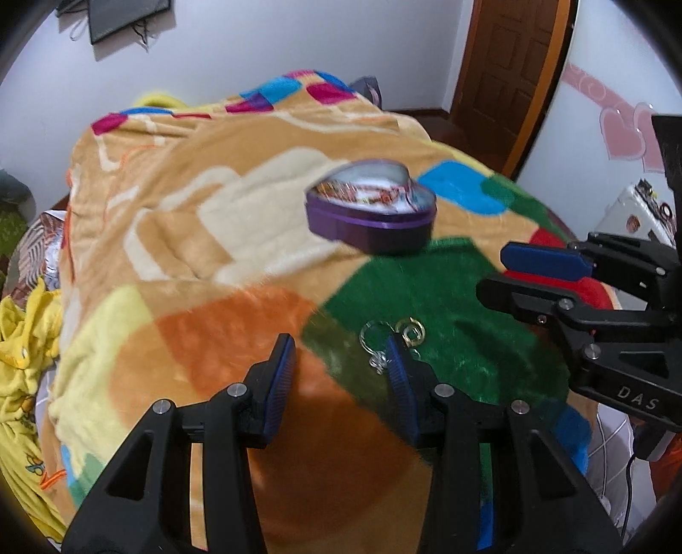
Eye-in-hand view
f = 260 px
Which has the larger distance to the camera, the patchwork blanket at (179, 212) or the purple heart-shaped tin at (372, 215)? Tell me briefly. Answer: It would be the patchwork blanket.
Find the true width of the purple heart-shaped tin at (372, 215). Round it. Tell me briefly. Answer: Somewhere near 10 cm.
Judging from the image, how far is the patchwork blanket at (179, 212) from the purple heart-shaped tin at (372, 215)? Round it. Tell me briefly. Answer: They're about 18 cm apart.
